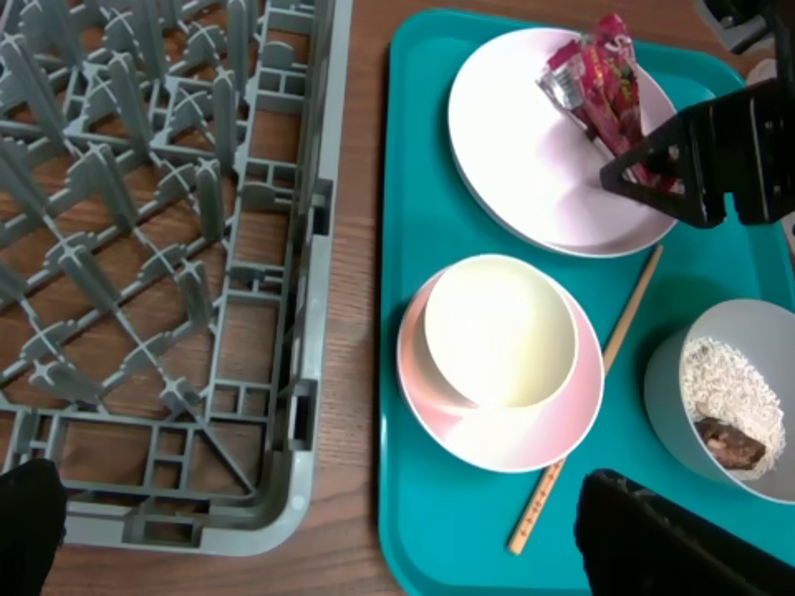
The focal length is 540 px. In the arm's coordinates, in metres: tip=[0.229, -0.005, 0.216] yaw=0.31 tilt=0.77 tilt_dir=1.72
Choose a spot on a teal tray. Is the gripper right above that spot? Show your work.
Teal tray: pixel (451, 505)
Spot straight below the gripper: (261, 475)
Error right in the image ≈ 0.114 m
Error up in the image ≈ -0.015 m
Image right, in the arm's axes = (cos(yaw), sin(yaw)) = (cos(0.31), sin(0.31)) = (0.952, 0.305)
Image up, in the arm's axes = (-sin(yaw), cos(yaw)) = (-0.305, 0.952)
Move = error right × image right + error up × image up = 0.114 × (0.952, 0.305) + (-0.015) × (-0.305, 0.952) = (0.113, 0.020) m
Target = tip + move = (0.229, -0.005) + (0.113, 0.020) = (0.342, 0.015) m
Length of the move = √(0.113² + 0.020²) = 0.115 m
Lined up (within 0.02 m)? 0.115 ≥ 0.02, so no
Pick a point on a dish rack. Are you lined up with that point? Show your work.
Dish rack: pixel (43, 292)
Spot straight below the gripper: (261, 475)
Error right in the image ≈ -0.130 m
Error up in the image ≈ 0.100 m
Image right, in the arm's axes = (cos(yaw), sin(yaw)) = (cos(0.31), sin(0.31)) = (0.952, 0.305)
Image up, in the arm's axes = (-sin(yaw), cos(yaw)) = (-0.305, 0.952)
Move = error right × image right + error up × image up = -0.130 × (0.952, 0.305) + 0.100 × (-0.305, 0.952) = (-0.154, 0.056) m
Target = tip + move = (0.229, -0.005) + (-0.154, 0.056) = (0.075, 0.051) m
Length of the move = √((-0.154)² + 0.056²) = 0.164 m
Lined up (within 0.02 m)? 0.164 ≥ 0.02, so no
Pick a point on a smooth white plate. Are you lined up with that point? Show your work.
Smooth white plate: pixel (529, 159)
Spot straight below the gripper: (261, 475)
Error right in the image ≈ 0.182 m
Error up in the image ≈ 0.218 m
Image right, in the arm's axes = (cos(yaw), sin(yaw)) = (cos(0.31), sin(0.31)) = (0.952, 0.305)
Image up, in the arm's axes = (-sin(yaw), cos(yaw)) = (-0.305, 0.952)
Move = error right × image right + error up × image up = 0.182 × (0.952, 0.305) + 0.218 × (-0.305, 0.952) = (0.107, 0.263) m
Target = tip + move = (0.229, -0.005) + (0.107, 0.263) = (0.336, 0.258) m
Length of the move = √(0.107² + 0.263²) = 0.284 m
Lined up (within 0.02 m)? 0.284 ≥ 0.02, so no
